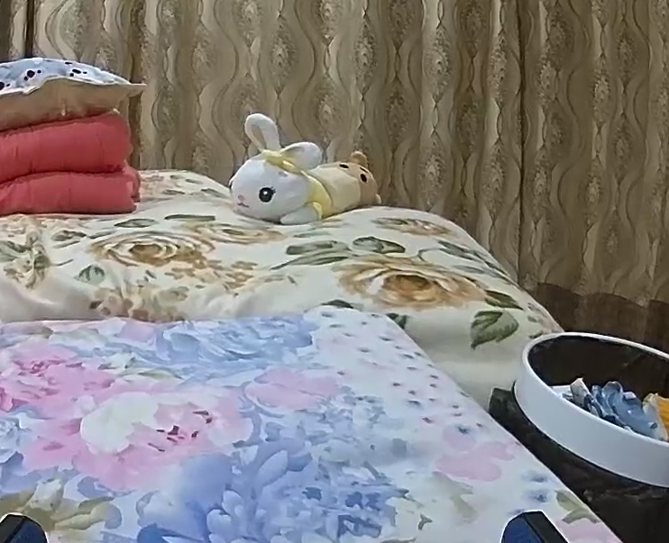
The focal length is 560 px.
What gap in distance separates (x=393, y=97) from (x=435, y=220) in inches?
30.10

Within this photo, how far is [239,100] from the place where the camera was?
1704 millimetres

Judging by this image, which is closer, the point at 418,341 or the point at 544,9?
the point at 418,341

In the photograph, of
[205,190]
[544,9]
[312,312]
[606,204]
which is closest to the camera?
[312,312]

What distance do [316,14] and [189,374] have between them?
1502 millimetres

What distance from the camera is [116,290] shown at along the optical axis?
2.086 ft

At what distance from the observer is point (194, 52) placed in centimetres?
164.6

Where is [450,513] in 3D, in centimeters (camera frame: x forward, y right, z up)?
(27.5, 6.5, -12.7)

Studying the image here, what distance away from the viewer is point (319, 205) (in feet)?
3.431

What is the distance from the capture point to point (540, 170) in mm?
1661

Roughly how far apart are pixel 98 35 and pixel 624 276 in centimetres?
192.4

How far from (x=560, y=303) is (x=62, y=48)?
6.209ft

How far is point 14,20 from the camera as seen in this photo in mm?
1567

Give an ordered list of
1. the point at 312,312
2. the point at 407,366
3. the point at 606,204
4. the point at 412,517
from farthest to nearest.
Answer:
1. the point at 606,204
2. the point at 312,312
3. the point at 407,366
4. the point at 412,517

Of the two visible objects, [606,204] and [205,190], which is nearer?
[205,190]

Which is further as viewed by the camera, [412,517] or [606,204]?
[606,204]

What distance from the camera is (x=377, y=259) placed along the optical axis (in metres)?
0.717

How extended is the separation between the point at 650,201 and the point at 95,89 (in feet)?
5.485

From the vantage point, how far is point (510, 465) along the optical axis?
0.324m

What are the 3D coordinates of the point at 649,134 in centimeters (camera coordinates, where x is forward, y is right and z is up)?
(163.2, 106.7, 49.6)

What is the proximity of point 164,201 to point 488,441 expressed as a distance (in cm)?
94.2

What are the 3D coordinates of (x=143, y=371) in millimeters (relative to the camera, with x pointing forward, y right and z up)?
(430, -155, -80)

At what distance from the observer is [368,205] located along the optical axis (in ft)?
3.935
